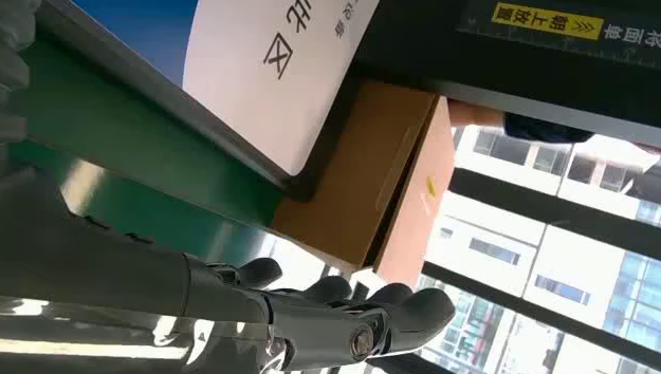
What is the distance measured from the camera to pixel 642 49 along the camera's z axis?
379 millimetres

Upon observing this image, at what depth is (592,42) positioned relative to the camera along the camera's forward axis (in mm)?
394

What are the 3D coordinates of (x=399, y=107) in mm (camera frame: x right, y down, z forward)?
(71, -83, 488)

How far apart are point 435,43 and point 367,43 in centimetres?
6.8

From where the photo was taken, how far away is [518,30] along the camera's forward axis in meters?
0.420

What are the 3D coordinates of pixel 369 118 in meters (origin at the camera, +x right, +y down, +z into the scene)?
(0.041, -0.072, 0.493)

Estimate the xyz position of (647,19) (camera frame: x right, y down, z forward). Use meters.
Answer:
(0.264, -0.139, 0.383)

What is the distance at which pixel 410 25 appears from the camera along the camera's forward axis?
45.9 centimetres

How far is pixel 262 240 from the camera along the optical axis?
52.4 centimetres

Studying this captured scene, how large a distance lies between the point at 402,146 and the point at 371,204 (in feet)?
0.222

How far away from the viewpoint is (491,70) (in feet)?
1.376

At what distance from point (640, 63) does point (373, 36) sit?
235mm

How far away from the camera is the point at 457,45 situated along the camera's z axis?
437mm

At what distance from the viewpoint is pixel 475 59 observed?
42.7 centimetres

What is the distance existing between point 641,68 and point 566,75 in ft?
0.182

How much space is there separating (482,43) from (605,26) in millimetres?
101

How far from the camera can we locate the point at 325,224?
18.84 inches

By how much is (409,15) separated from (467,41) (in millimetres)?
67
